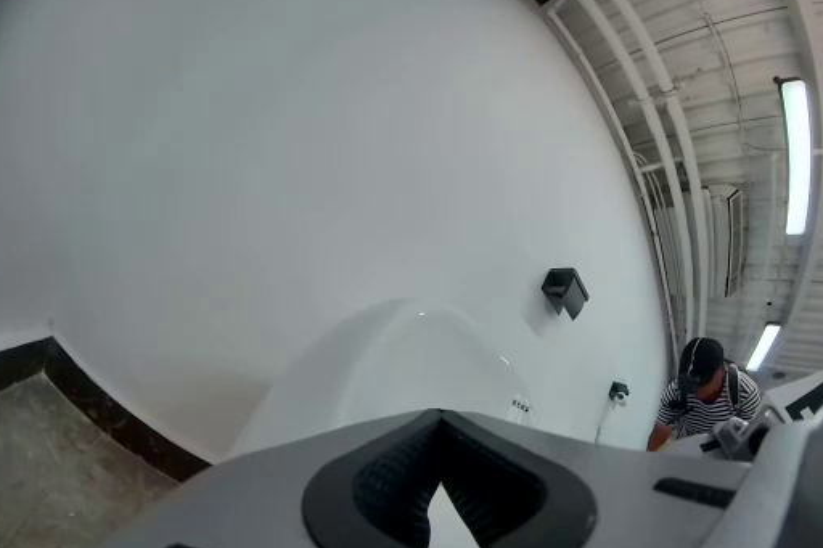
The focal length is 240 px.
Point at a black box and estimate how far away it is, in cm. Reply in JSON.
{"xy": [566, 291], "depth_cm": 81.7}
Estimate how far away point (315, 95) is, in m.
0.45
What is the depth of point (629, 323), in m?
1.41
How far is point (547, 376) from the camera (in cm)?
92.0
